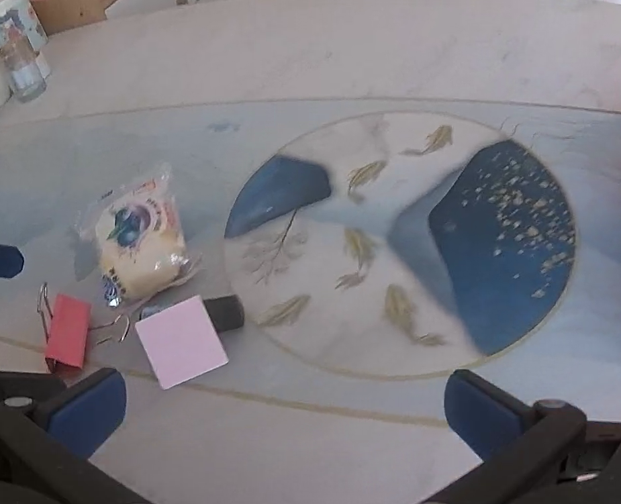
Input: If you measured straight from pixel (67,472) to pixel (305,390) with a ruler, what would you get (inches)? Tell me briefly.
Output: ~8.4 in
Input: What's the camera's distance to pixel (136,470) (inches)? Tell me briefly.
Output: Approximately 9.7 in.
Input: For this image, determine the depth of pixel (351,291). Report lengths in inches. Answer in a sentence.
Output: That's 11.9 in.
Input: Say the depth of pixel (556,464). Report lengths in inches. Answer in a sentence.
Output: That's 2.8 in.
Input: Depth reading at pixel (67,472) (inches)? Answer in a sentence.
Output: It's about 2.3 in away.
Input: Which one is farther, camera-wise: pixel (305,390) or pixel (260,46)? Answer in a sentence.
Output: Pixel (260,46) is the more distant one.
